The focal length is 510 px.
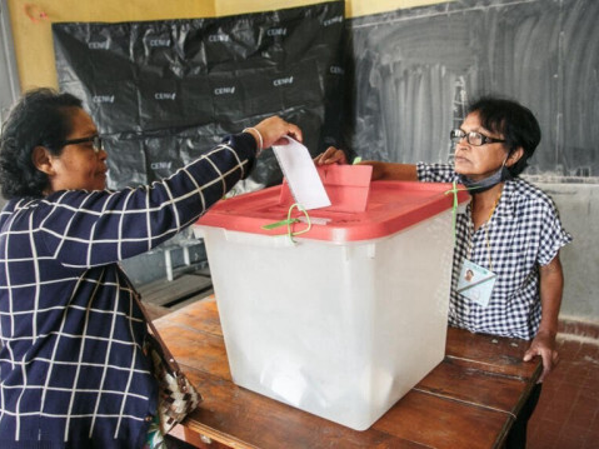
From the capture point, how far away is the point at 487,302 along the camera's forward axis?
1380mm

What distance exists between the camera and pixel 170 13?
395 cm

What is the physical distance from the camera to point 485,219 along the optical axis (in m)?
1.45

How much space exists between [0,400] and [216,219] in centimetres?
57

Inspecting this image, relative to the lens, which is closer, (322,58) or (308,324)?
(308,324)

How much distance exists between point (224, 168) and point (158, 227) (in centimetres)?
17

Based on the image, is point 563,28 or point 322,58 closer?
point 563,28

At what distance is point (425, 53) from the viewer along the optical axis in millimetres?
3158

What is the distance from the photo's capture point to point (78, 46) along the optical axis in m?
3.23

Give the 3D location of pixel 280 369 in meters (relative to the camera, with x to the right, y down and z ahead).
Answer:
(-0.04, 0.30, 1.05)

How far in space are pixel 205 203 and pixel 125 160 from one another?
2713 millimetres

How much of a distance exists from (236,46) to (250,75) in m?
0.22

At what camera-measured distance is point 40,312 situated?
0.96 meters

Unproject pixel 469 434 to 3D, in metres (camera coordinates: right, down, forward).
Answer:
(0.31, 0.39, 0.94)

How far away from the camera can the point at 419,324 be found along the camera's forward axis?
3.57 feet

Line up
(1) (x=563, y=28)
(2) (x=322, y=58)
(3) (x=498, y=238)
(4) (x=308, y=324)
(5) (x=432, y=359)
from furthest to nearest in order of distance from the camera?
(2) (x=322, y=58), (1) (x=563, y=28), (3) (x=498, y=238), (5) (x=432, y=359), (4) (x=308, y=324)

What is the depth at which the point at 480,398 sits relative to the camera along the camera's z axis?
1.06m

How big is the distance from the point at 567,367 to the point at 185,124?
109 inches

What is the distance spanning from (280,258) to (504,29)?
8.40ft

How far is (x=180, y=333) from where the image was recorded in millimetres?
1473

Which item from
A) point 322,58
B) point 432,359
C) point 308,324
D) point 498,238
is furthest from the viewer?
point 322,58

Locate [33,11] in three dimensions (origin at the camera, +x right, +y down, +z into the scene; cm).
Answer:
(-165, -131, 311)

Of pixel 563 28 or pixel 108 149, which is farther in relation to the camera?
pixel 108 149
